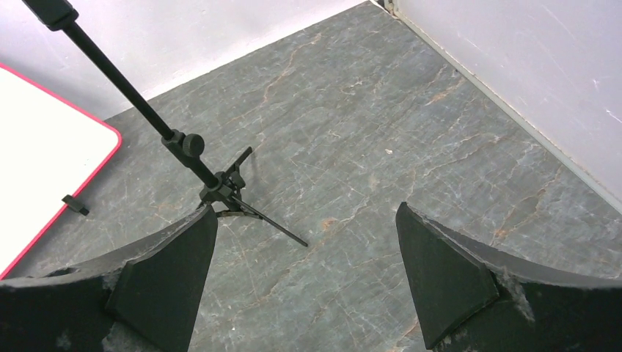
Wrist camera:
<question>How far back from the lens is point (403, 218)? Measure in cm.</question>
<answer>13.7 cm</answer>
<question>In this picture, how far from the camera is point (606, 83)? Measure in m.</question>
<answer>0.295 m</answer>
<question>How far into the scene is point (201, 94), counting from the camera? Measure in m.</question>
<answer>0.606 m</answer>
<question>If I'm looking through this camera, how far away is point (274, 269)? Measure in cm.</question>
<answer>35.9 cm</answer>
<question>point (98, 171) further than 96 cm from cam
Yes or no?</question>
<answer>no</answer>
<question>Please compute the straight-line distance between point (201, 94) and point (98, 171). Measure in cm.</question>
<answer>22.3 cm</answer>
